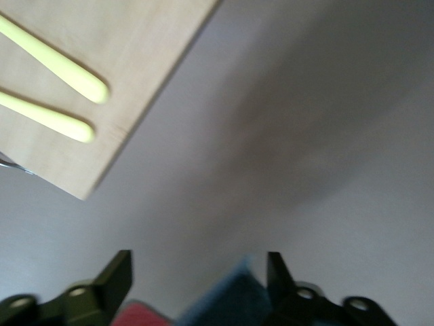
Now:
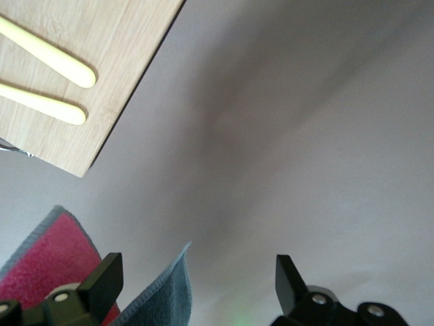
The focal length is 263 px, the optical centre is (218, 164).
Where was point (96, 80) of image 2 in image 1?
[109, 95]
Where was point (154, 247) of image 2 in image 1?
[156, 281]
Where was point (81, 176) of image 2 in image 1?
[82, 198]
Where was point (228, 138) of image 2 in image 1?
[247, 165]
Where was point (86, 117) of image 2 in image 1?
[94, 135]
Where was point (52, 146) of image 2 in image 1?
[55, 164]
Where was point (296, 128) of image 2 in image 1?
[322, 158]
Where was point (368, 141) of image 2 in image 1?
[403, 176]
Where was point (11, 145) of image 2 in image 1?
[11, 160]
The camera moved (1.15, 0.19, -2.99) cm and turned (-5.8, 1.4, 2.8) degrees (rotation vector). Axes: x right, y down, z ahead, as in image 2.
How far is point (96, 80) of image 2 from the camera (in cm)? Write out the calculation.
Same point in image 1: (109, 95)
Lens distortion: small
Corrected for the turn = (109, 95) rotated by (5.8, -1.4, -2.8) degrees = (94, 71)
Disparity in y = 71 - 80 = -9 px, too small to triangulate
Estimated depth ≈ 26.1 cm
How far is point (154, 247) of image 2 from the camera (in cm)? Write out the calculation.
Same point in image 1: (156, 281)
Lens distortion: small
Corrected for the turn = (156, 281) rotated by (5.8, -1.4, -2.8) degrees = (157, 254)
Disparity in y = 254 - 247 = 7 px, too small to triangulate
Estimated depth ≈ 43.5 cm
